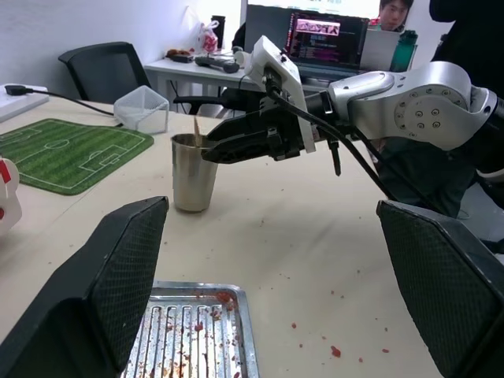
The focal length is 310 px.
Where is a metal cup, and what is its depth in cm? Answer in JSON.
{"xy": [194, 173], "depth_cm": 34.9}
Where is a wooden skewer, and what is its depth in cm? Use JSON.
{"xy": [198, 143], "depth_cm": 35.0}
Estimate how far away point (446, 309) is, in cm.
6.9
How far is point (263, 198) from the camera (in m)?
0.426
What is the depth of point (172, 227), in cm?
35.6
